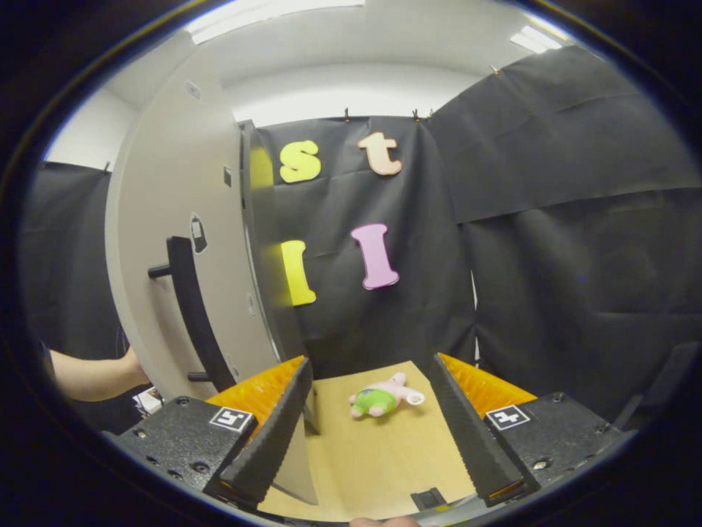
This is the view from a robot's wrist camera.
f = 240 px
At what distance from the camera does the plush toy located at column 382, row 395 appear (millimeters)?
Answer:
515 mm
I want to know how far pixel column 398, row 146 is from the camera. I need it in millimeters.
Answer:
1022 mm
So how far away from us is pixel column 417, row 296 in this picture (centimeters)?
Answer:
95.9 cm
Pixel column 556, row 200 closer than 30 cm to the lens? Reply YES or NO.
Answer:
NO
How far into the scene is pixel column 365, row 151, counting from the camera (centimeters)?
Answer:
101.1 cm
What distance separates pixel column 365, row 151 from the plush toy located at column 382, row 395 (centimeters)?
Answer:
112.1 cm
